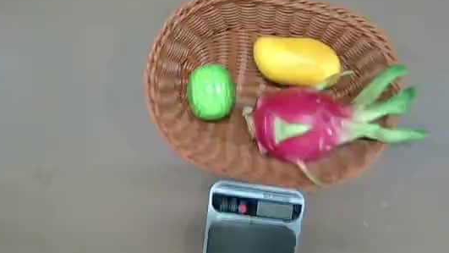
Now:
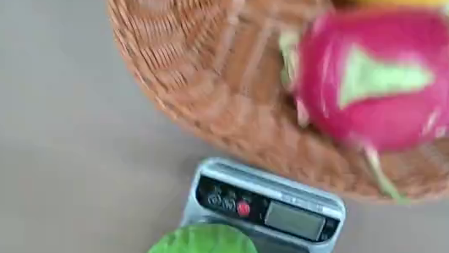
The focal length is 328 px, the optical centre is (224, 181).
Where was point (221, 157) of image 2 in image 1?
[223, 179]
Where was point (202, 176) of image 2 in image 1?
[214, 193]
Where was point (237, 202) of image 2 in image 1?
[237, 205]
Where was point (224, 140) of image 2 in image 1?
[223, 170]
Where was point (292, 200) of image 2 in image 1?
[270, 197]
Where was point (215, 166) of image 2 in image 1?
[220, 186]
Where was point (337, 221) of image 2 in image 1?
[300, 205]
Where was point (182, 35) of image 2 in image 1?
[187, 114]
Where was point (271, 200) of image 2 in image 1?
[258, 200]
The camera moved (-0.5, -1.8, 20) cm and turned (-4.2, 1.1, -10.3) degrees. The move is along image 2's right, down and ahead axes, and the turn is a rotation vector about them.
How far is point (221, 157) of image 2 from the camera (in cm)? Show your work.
In image 1: (223, 179)
Lens distortion: small
Corrected for the turn = (223, 179) rotated by (4.2, -1.1, 10.3) degrees = (219, 154)
Shift in y = 154 − 157 = -3 px, too small to triangulate
Depth by eye ≈ 31.9 cm
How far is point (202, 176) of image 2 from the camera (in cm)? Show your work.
In image 1: (214, 193)
Lens distortion: small
Corrected for the turn = (214, 193) rotated by (4.2, -1.1, 10.3) degrees = (208, 167)
Shift in y = 167 − 176 = -9 px, too small to triangulate
Depth by eye ≈ 30.8 cm
